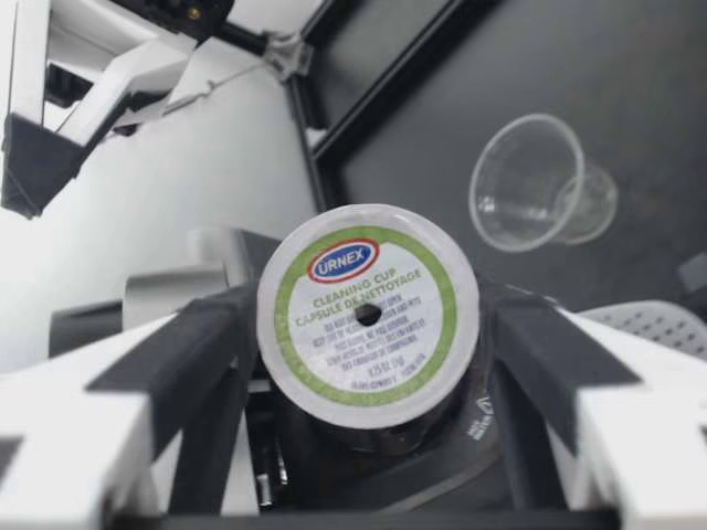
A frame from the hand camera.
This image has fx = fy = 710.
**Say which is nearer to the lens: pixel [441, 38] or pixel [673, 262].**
Pixel [673, 262].

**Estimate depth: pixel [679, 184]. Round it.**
18 in from the camera.

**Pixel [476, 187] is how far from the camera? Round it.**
About 19 in.

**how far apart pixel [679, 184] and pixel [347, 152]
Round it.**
Around 15 in.

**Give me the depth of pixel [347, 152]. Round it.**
Approximately 29 in.

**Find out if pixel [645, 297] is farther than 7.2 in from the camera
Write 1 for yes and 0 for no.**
1

